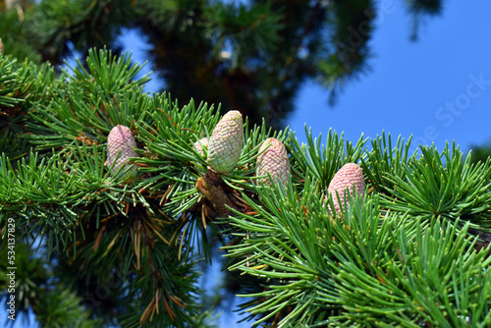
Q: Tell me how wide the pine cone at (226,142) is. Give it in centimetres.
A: approximately 2.1 centimetres
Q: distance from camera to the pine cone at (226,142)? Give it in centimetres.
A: approximately 48.4 centimetres
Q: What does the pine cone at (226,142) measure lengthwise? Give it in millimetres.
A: approximately 41 millimetres
